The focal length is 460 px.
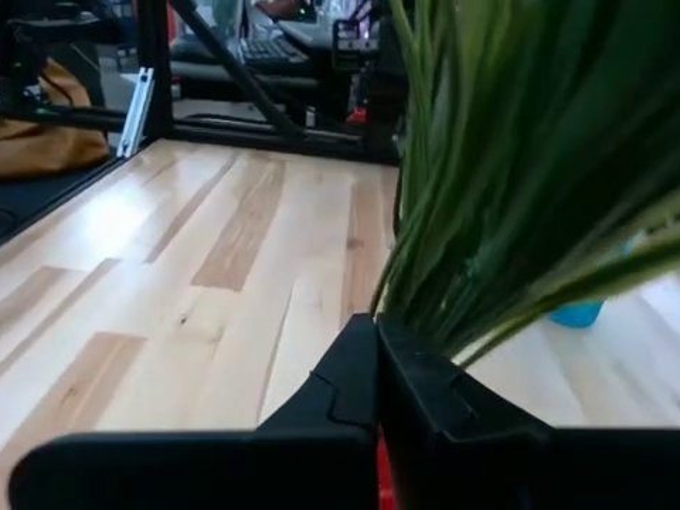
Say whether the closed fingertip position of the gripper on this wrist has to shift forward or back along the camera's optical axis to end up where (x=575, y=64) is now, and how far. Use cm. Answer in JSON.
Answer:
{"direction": "back", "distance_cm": 2.0}

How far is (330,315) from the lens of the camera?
14.74 inches

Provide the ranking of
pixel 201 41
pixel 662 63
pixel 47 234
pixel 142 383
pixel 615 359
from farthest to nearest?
1. pixel 201 41
2. pixel 47 234
3. pixel 615 359
4. pixel 142 383
5. pixel 662 63

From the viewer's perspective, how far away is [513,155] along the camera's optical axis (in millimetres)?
99

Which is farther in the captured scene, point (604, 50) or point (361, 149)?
point (361, 149)

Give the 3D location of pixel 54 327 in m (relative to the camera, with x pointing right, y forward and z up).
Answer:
(-0.203, 0.319, -0.052)

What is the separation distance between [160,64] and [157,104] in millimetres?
61

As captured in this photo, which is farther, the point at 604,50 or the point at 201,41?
the point at 201,41

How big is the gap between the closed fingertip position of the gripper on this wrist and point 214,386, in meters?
0.215

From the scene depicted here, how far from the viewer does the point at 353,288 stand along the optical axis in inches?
16.21

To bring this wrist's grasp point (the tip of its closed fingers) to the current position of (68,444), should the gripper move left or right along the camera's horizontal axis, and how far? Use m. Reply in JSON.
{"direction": "left", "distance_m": 0.029}

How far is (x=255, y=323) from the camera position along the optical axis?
0.352m

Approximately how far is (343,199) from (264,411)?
0.351 metres

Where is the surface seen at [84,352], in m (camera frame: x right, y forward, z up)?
(-0.173, 0.303, -0.066)

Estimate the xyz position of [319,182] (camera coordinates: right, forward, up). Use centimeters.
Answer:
(-2.8, 62.4, 9.9)

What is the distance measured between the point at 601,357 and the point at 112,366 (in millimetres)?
369

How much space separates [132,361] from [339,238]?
24.9cm

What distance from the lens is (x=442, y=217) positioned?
109 millimetres

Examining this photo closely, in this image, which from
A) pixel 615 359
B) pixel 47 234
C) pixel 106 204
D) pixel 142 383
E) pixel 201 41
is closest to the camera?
pixel 142 383

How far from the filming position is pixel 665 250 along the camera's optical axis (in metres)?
0.093

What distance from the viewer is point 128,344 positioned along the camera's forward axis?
1.034 feet

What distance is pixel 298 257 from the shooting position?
446 mm

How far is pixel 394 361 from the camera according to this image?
8.0cm

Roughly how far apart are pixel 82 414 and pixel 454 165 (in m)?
0.262

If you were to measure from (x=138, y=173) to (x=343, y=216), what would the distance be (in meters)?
0.271

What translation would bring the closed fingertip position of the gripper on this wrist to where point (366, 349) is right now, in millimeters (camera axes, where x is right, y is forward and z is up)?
(-4, -26, 2)

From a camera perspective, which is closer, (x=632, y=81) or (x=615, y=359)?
(x=632, y=81)
